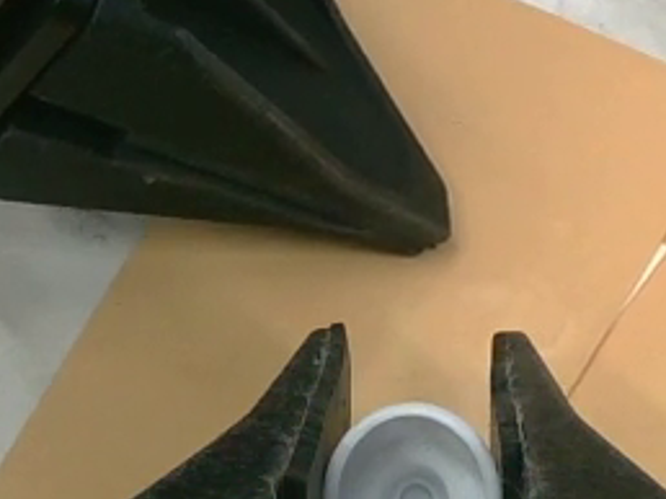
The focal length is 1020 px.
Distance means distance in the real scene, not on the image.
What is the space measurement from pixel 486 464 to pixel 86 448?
0.102m

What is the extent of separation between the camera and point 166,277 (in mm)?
199

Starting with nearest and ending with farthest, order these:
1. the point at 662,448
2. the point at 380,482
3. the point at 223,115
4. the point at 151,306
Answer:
the point at 380,482 → the point at 223,115 → the point at 662,448 → the point at 151,306

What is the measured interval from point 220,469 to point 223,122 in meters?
0.066

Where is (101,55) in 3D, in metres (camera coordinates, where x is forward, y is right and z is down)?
(0.136, -0.030, -0.025)

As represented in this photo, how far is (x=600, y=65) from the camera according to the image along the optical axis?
19.9cm

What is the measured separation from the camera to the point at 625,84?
0.198m

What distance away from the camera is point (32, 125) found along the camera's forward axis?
152 mm

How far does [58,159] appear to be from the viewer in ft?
0.518

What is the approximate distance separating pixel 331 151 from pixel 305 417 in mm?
65

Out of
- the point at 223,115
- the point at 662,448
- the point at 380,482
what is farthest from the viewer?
the point at 662,448

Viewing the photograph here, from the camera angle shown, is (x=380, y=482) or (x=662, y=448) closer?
(x=380, y=482)

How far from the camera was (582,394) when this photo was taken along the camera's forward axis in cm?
17.9

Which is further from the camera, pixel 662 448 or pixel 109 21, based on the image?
pixel 662 448

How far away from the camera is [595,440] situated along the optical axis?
9.9cm

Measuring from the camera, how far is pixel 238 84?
0.475 ft

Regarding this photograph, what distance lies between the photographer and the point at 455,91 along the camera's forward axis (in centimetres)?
20.1

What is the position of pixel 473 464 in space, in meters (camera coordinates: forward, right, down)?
(0.111, 0.016, 0.024)

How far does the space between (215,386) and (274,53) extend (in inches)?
2.45

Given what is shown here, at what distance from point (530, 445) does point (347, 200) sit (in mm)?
80

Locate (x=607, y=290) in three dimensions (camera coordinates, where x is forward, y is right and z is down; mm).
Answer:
(185, 51, 8)

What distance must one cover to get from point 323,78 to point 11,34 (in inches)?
2.16
